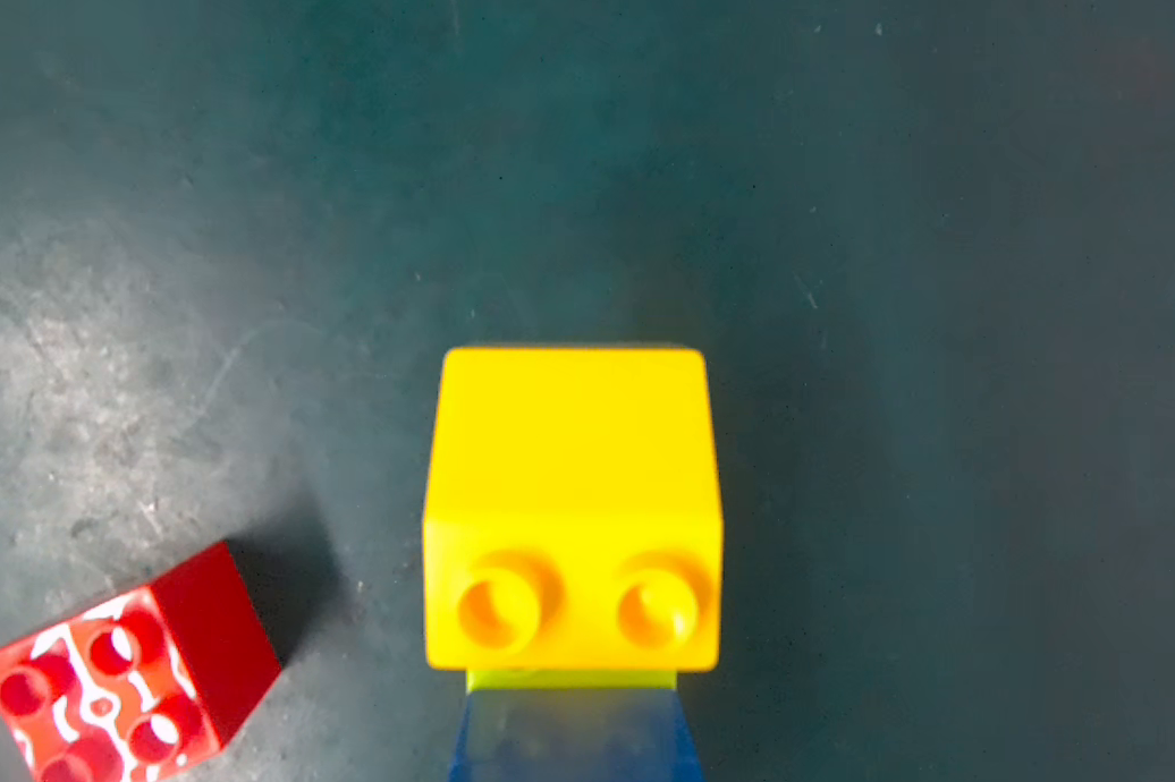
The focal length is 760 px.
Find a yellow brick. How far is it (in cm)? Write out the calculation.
Position in the image: (569, 476)
Opposite edges: (424, 517), (723, 517)
Span in pixels = 723 - 424 = 299 px
Physical span ≈ 3.7 cm
Depth = focal length × physical span / span in pixels = 760 × 3.7 / 299 = 9.4 cm
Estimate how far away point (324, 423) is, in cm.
17.8
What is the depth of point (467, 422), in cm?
10.6
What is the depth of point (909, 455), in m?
0.195
